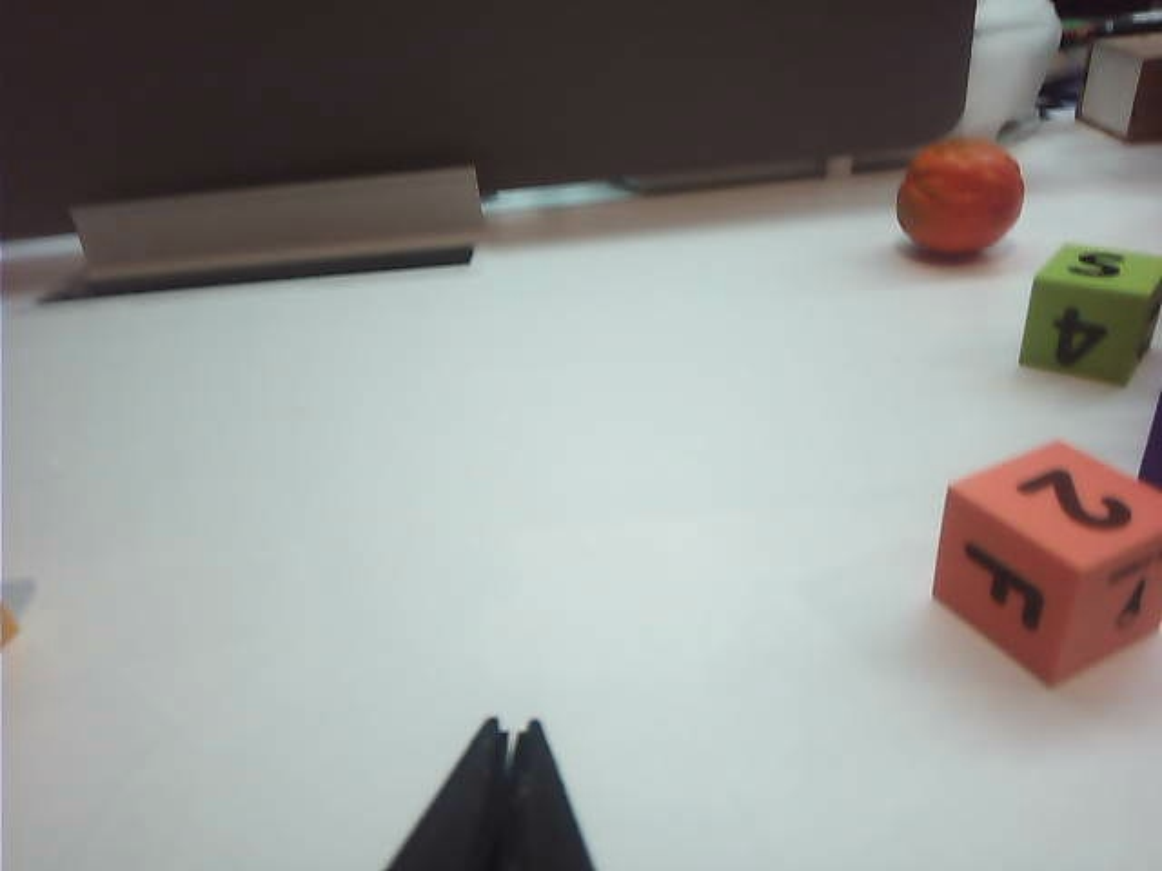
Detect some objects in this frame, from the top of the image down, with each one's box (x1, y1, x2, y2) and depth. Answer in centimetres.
1. black monitor: [0, 0, 975, 238]; 70.8 cm
2. brown box: [1078, 33, 1162, 142]; 73.5 cm
3. orange fruit: [897, 138, 1024, 254]; 52.2 cm
4. green cube: [1020, 243, 1162, 385]; 39.5 cm
5. red cube: [933, 443, 1162, 684]; 24.3 cm

